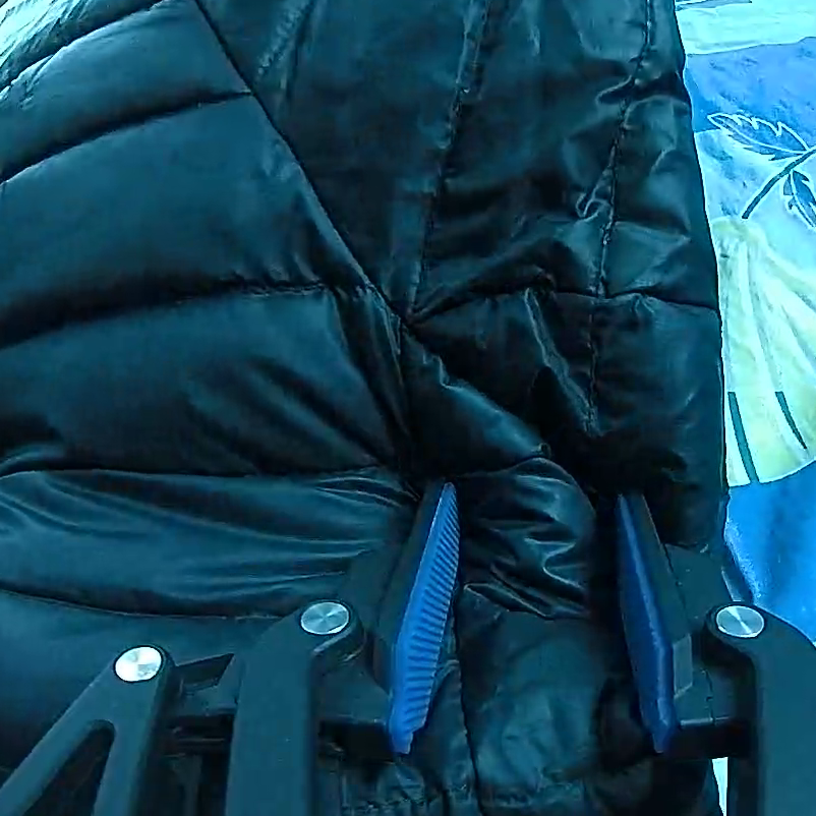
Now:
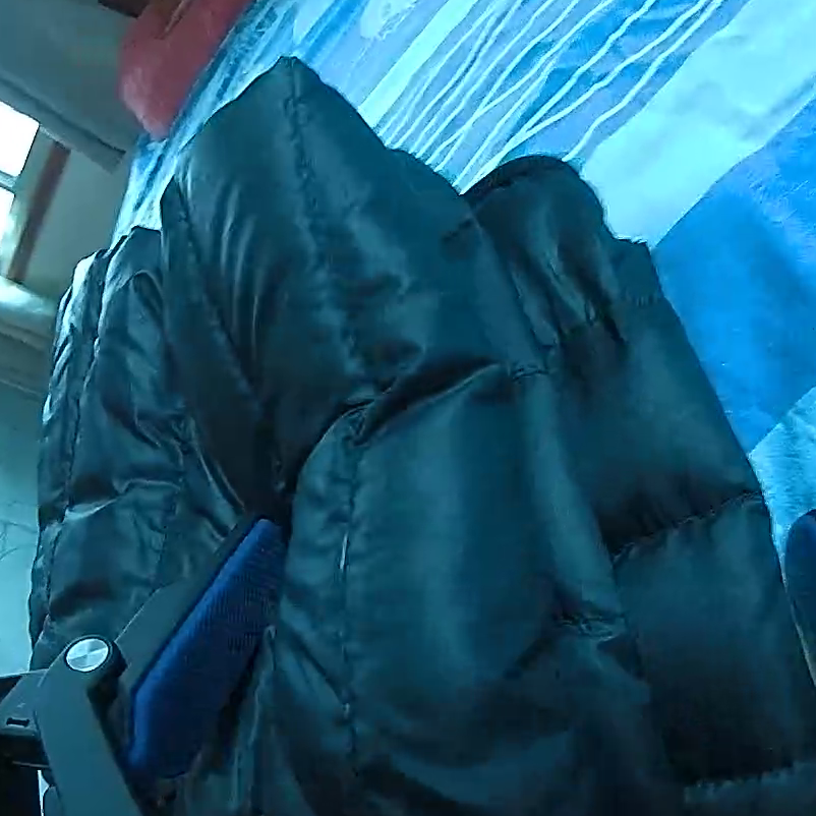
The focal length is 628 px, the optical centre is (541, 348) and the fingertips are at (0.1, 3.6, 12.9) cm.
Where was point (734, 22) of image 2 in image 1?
[712, 8]
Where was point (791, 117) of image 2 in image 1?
[724, 50]
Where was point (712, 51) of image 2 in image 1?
[695, 13]
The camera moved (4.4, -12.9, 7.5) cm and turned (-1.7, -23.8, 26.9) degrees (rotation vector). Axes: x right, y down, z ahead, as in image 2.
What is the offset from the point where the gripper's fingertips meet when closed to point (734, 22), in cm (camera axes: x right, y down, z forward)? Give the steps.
In image 1: (712, 8)
Lens distortion: too large to triangulate
Estimated depth ≈ 14.0 cm
Right of the camera ≈ 4.9 cm
Down from the camera ≈ -8.4 cm
From the fingertips = (right, down, depth) - fingertips = (4.9, -8.4, 14.0) - (0.1, 3.6, 12.9) = (4.8, -12.0, 1.1) cm
Between the fingers? no
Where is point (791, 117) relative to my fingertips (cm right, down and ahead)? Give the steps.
In image 1: (724, 50)
Lens distortion: too large to triangulate
Estimated depth ≈ 12.2 cm
Right of the camera ≈ 5.4 cm
Down from the camera ≈ -5.0 cm
From the fingertips = (right, down, depth) - fingertips = (5.4, -5.0, 12.2) - (0.1, 3.6, 12.9) = (5.3, -8.6, -0.7) cm
Between the fingers? no
